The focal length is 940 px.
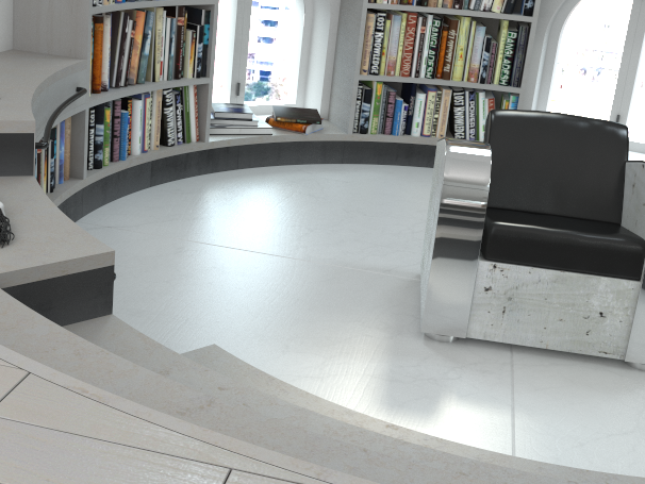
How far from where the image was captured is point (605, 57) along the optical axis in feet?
93.6

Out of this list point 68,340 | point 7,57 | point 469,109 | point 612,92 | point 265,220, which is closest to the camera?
point 68,340

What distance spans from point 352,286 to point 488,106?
2109 millimetres

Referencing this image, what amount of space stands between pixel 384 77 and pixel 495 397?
267cm

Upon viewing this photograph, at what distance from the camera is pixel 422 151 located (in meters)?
5.41

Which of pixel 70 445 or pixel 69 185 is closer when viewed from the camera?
pixel 70 445

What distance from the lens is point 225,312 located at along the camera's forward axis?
330cm

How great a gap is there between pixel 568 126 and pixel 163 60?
1.95 meters

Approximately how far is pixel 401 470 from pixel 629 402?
5.48ft

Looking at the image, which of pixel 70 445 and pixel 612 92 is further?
pixel 612 92

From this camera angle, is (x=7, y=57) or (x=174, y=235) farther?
(x=174, y=235)

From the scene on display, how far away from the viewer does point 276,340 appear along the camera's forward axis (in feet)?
10.3

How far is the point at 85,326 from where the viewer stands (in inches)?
90.7

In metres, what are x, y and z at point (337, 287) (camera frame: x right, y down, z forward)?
(0.06, 0.17, 3.62)

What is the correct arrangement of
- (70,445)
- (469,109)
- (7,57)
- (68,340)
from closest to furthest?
(70,445) < (68,340) < (7,57) < (469,109)

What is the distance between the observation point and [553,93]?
2872 cm

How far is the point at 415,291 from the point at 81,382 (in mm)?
2408

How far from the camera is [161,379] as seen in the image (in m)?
1.75

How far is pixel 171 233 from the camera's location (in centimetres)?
398

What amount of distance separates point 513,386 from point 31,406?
2020 mm

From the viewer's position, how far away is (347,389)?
2.88 meters

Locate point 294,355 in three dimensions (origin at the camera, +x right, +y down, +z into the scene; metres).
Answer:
(-0.09, 0.36, 3.05)

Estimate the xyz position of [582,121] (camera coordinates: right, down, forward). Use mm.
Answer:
(967, -450, 3569)
